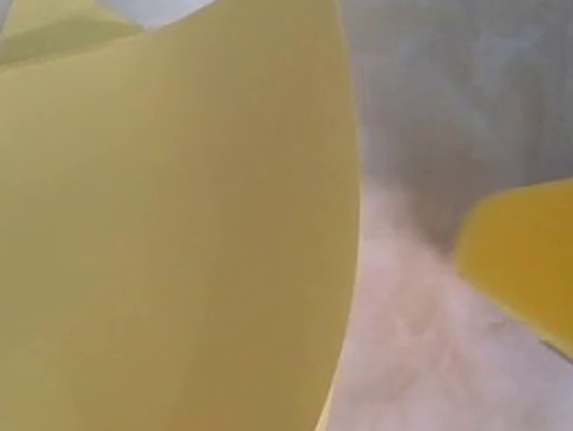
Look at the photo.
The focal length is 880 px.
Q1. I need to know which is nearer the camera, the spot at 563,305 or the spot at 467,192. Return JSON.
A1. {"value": "spot at 563,305"}

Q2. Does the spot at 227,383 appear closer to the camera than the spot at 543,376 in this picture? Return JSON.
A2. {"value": true}

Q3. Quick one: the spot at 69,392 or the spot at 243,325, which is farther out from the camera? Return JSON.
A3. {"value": "spot at 243,325"}

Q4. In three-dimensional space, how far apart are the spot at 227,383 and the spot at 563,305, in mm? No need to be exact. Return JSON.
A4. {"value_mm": 60}

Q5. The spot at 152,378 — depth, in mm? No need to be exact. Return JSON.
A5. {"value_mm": 143}

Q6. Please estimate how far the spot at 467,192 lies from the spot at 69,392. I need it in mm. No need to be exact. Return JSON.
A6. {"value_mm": 107}

